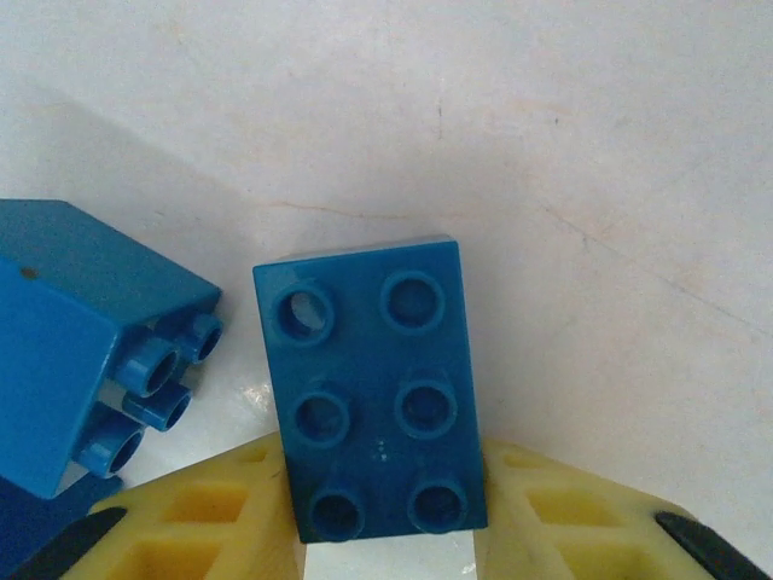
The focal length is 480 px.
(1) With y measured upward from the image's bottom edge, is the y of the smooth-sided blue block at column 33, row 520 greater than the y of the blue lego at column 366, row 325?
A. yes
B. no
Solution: B
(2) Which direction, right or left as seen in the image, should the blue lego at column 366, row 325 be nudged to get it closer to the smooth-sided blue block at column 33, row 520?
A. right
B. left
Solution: B
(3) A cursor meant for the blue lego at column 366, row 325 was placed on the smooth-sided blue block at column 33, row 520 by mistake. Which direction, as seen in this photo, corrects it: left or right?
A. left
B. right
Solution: B
